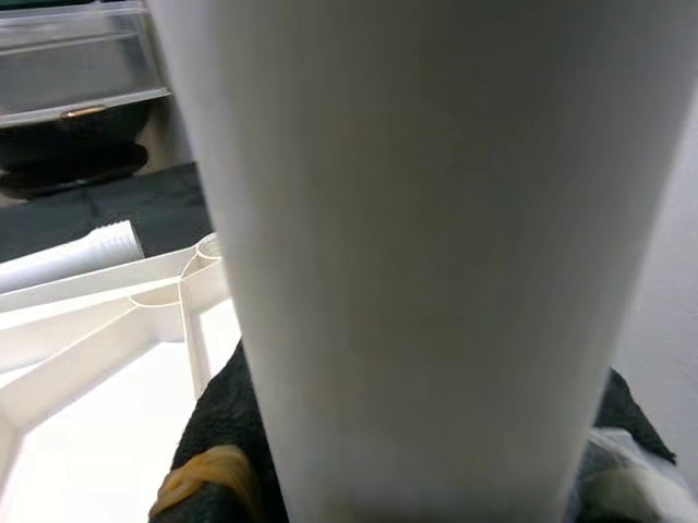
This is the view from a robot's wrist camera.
**does the camera sit more than 10 cm from the spot at <68, 489>**
Yes

**What distance is the spot at <664, 355> from the camera at (centimeters)?**
21.9 cm

**For this image, determine the depth of the spot at <111, 360>. (in centimeters)**
30.9 cm

**Judge whether the spot at <144, 250> lies more than 100 cm away from the camera.**
No

**So how far is the spot at <144, 250> from the spot at <155, 53> (centimeters)?**
47.8 cm

**what is distance between the spot at <664, 355> and the spot at <86, 296>
(in centimeters)**
38.9 cm

**Depth to the spot at <86, 296>, please. (in centimeters)**
35.3 cm

**Given the spot at <155, 53> and the spot at <139, 171>, return the one closer to the camera.**
The spot at <155, 53>

